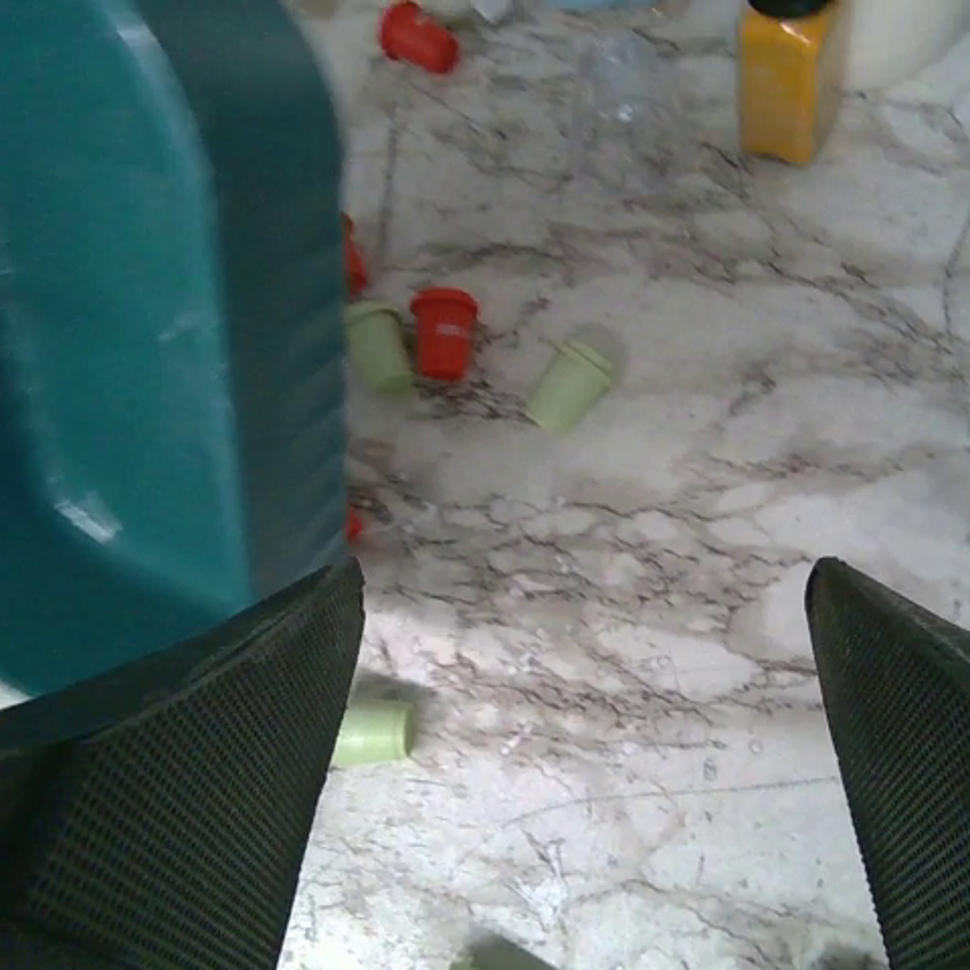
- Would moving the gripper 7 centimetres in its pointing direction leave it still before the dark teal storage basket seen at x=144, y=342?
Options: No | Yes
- Yes
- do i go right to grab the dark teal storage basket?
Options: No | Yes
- No
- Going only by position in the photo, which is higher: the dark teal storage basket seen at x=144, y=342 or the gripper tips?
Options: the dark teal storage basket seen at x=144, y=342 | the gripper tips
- the dark teal storage basket seen at x=144, y=342
